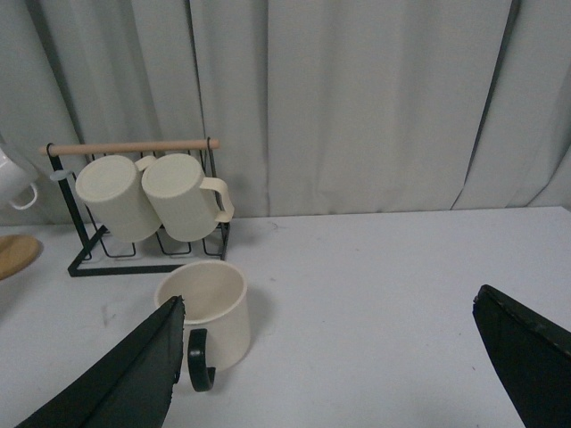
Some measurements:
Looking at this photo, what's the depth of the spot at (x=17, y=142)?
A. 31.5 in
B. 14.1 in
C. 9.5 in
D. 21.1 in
D
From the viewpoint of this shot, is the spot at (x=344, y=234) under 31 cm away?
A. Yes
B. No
B
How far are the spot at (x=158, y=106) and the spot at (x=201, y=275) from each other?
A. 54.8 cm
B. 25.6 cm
B
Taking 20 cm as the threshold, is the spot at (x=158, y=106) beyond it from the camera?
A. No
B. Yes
B
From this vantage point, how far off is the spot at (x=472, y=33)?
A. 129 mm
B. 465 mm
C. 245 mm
B
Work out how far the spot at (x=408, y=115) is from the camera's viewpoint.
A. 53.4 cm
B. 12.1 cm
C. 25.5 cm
A
